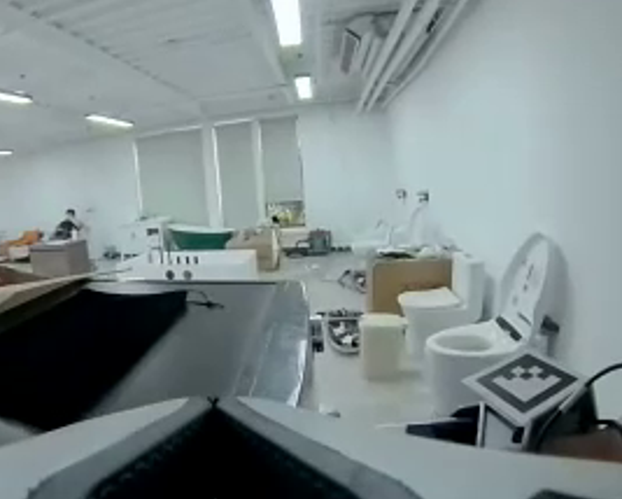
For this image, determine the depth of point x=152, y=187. About 526.7 cm.
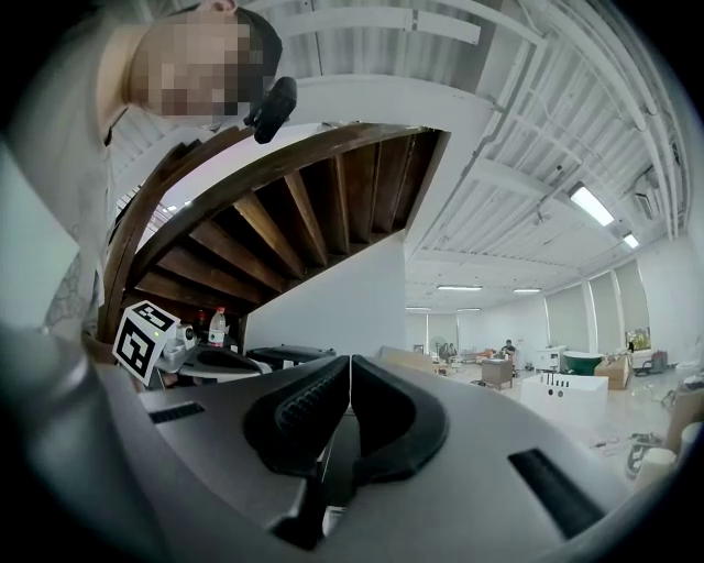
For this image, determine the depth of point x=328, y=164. About 78.9 cm.
